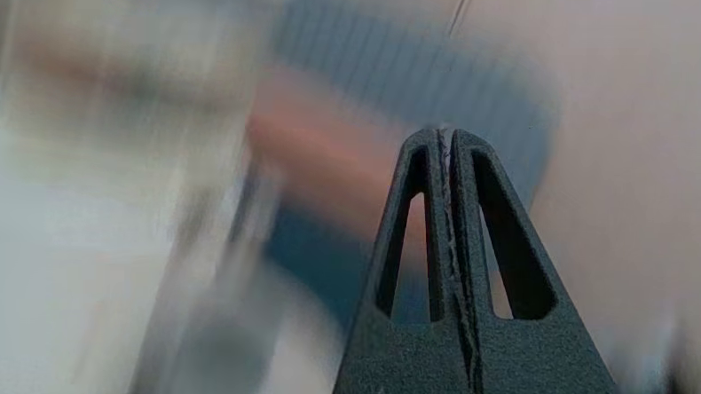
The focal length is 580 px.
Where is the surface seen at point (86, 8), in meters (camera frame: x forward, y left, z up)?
(0.394, 0.176, 0.127)

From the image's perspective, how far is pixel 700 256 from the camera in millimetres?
1223

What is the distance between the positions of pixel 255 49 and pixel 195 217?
0.477 feet

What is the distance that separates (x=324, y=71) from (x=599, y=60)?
0.683 m

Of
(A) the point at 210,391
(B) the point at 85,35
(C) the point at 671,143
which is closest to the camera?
(B) the point at 85,35

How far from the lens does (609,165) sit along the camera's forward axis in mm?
1277

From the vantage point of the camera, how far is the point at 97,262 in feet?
1.440

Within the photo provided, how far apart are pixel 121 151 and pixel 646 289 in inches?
48.35

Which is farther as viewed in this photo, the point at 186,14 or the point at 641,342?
the point at 641,342

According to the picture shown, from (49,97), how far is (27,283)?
139 mm

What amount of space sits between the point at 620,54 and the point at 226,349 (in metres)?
1.090

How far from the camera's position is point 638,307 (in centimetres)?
130.1

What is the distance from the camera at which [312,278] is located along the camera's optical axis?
1.587 meters

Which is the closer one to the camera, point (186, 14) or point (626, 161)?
point (186, 14)

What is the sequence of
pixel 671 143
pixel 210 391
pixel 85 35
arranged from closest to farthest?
pixel 85 35 < pixel 210 391 < pixel 671 143

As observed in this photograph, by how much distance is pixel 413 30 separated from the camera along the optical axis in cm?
139.0

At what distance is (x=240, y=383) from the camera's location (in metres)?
0.514

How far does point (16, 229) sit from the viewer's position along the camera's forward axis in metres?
0.435

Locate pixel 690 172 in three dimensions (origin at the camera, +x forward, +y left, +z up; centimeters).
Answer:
(120.2, -73.6, 5.2)

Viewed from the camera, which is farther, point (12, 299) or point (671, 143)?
point (671, 143)

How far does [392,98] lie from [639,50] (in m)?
0.577

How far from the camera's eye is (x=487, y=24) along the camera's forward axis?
134.7 cm

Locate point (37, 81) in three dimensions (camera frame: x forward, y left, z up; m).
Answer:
(0.423, 0.222, 0.083)
